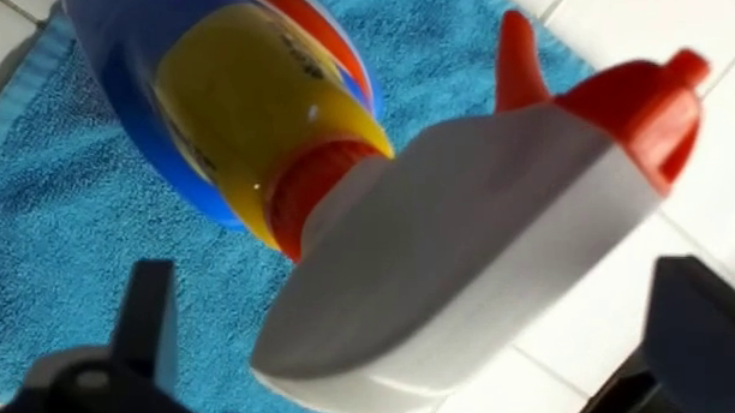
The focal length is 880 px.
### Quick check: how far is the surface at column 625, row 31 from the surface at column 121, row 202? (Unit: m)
0.268 m

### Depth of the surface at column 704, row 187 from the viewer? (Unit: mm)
530 mm

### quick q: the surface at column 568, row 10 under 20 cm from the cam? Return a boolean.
False

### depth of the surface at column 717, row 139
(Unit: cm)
51.9 cm

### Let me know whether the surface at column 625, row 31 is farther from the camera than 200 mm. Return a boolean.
True

